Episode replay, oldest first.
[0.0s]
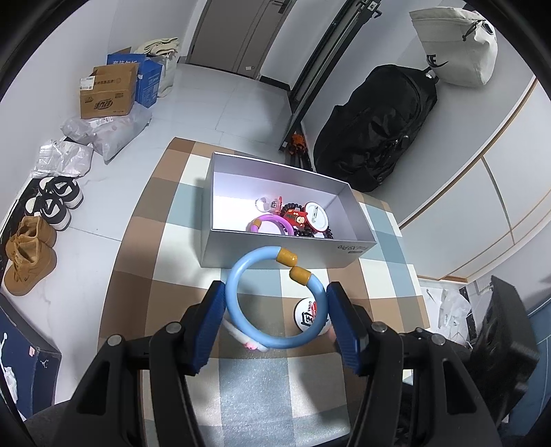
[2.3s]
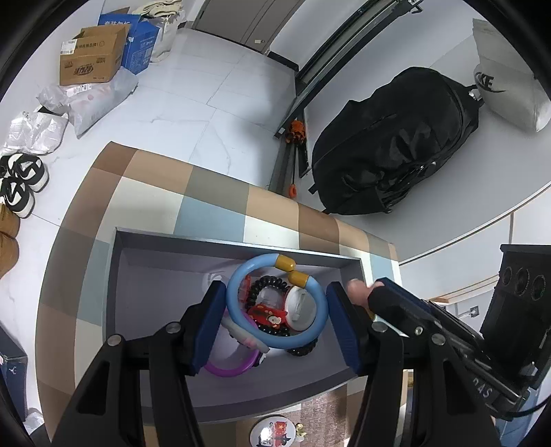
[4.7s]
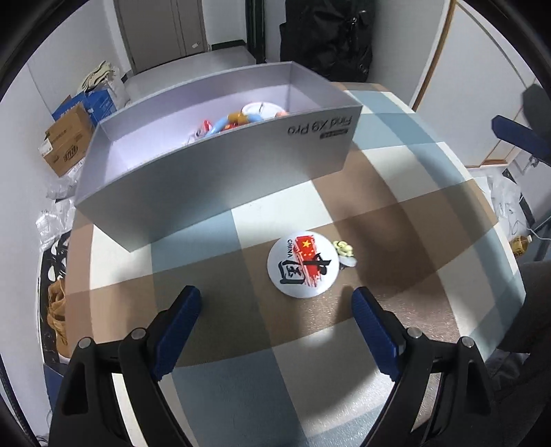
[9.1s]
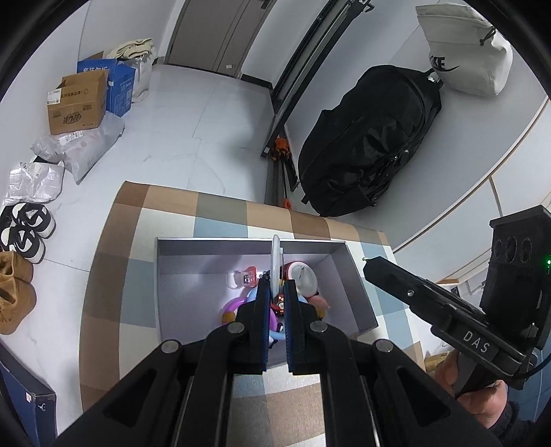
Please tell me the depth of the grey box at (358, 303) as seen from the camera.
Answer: 19.3 centimetres
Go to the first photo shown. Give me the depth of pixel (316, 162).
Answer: 65.5 centimetres
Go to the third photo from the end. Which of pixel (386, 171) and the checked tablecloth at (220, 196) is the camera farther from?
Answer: pixel (386, 171)
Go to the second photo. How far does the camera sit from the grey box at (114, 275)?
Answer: 8.4 centimetres
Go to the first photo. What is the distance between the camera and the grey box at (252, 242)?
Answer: 16.8 centimetres
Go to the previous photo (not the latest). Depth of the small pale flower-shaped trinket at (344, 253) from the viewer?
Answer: 12.3 centimetres
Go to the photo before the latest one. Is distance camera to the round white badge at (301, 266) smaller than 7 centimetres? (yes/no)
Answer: no
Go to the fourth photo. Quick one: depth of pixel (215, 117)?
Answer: 116.2 centimetres
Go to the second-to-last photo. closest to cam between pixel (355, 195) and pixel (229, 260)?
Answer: pixel (229, 260)
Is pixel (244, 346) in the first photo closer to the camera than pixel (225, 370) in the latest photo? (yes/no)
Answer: no
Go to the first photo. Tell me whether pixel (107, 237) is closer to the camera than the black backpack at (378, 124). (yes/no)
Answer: no
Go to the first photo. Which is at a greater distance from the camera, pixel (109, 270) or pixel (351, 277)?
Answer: pixel (109, 270)
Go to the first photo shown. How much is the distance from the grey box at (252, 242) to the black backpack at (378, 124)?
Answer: 46.3 centimetres
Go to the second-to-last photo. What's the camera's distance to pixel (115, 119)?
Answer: 11.8 centimetres
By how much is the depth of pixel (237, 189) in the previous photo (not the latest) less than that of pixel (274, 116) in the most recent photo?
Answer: 133.5 centimetres
